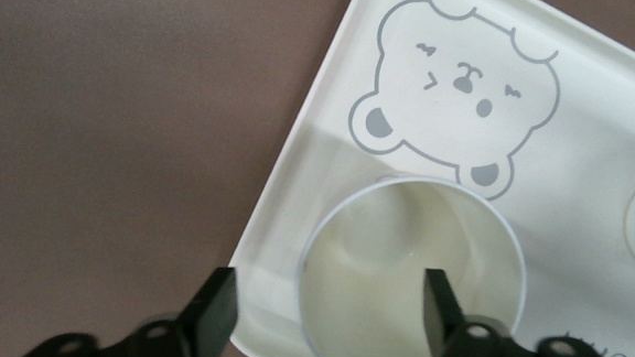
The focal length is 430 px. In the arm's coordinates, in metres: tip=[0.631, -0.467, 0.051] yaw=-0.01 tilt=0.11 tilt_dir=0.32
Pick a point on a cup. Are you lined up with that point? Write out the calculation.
Cup: pixel (400, 227)
Spot straight below the gripper: (329, 300)
Error right in the picture ≈ 0.038 m
Error up in the picture ≈ 0.013 m
Picture right, in the arm's axes = (cos(yaw), sin(yaw)) = (cos(-0.01), sin(-0.01)) = (1.000, -0.010)
Picture up, in the arm's axes = (-sin(yaw), cos(yaw)) = (0.010, 1.000)
Move = error right × picture right + error up × picture up = 0.038 × (1.000, -0.010) + 0.013 × (0.010, 1.000) = (0.038, 0.013) m
Goal = tip + move = (0.631, -0.467) + (0.038, 0.013) = (0.669, -0.454) m
Distance to move = √(0.038² + 0.013²) = 0.040 m
Lined up (within 0.02 m)? 0.040 ≥ 0.02, so no
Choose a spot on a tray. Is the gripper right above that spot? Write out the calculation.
Tray: pixel (454, 78)
Spot straight below the gripper: (329, 300)
Error right in the picture ≈ 0.067 m
Error up in the picture ≈ 0.089 m
Picture right, in the arm's axes = (cos(yaw), sin(yaw)) = (cos(-0.01), sin(-0.01)) = (1.000, -0.010)
Picture up, in the arm's axes = (-sin(yaw), cos(yaw)) = (0.010, 1.000)
Move = error right × picture right + error up × picture up = 0.067 × (1.000, -0.010) + 0.089 × (0.010, 1.000) = (0.068, 0.088) m
Goal = tip + move = (0.631, -0.467) + (0.068, 0.088) = (0.699, -0.379) m
Distance to move = √(0.068² + 0.088²) = 0.111 m
Lined up (within 0.02 m)? 0.111 ≥ 0.02, so no
